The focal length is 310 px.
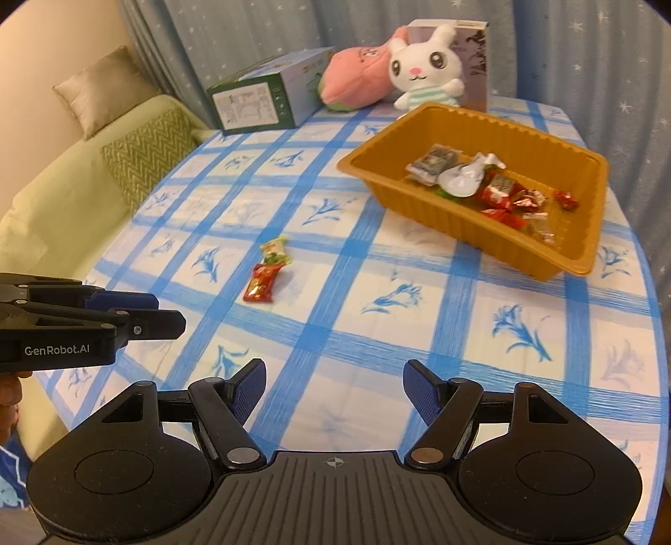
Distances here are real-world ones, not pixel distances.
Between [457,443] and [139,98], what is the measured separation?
1682 mm

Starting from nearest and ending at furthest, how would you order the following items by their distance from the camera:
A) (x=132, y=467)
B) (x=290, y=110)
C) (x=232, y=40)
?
(x=132, y=467)
(x=290, y=110)
(x=232, y=40)

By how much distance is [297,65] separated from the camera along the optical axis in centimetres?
50.9

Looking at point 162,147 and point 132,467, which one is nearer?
point 132,467

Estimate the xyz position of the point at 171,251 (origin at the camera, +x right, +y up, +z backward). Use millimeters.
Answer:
(-237, 57, -412)

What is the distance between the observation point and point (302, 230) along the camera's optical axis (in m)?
0.372

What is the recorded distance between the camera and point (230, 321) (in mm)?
312

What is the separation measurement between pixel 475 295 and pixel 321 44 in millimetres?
863

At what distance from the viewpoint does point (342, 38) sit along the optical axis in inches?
26.76

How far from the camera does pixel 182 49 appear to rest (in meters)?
0.973

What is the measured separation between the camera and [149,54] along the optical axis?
101.7cm

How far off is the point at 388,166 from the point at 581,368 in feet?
1.011

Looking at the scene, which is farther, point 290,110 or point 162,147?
point 162,147

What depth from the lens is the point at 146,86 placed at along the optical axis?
1.087 m

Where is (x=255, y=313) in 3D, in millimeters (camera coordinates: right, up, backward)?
(-80, -23, -312)

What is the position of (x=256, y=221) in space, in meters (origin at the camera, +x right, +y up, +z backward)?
(-0.103, 0.092, -0.404)

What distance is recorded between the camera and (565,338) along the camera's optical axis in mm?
220

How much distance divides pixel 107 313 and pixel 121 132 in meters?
1.366

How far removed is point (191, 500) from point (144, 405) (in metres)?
0.039

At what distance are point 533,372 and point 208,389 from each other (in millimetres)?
239

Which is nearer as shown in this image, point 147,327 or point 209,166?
point 147,327

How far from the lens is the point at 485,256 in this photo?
292mm

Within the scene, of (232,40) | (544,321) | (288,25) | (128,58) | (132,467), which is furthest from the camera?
(128,58)
